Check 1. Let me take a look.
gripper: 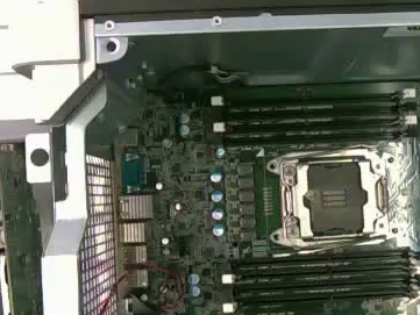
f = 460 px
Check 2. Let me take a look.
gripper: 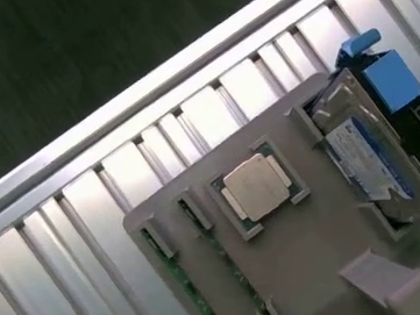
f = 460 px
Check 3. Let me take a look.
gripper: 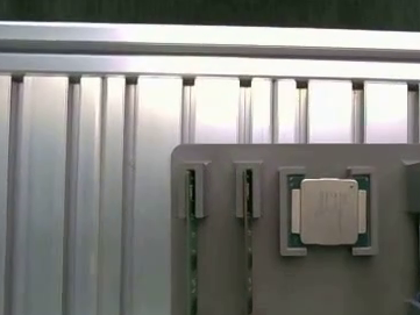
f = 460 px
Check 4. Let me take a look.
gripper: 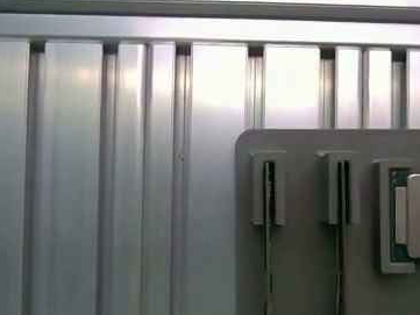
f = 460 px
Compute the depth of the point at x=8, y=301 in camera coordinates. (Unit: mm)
I'd say 247 millimeters.
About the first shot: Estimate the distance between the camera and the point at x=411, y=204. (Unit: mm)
That's 346 millimeters.
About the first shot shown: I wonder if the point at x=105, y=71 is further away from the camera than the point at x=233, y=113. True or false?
false
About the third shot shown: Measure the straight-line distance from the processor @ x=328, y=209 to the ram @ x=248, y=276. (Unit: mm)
Around 69 millimeters, point to point.
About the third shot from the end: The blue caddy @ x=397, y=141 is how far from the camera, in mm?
226 millimeters from the camera.
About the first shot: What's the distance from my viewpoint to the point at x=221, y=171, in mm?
360 millimeters, roughly.
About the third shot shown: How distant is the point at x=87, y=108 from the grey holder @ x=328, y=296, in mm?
My estimate is 210 millimeters.
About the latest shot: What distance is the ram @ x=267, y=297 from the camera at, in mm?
Somewhere near 225 millimeters.
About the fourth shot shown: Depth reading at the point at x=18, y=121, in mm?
It's about 257 millimeters away.
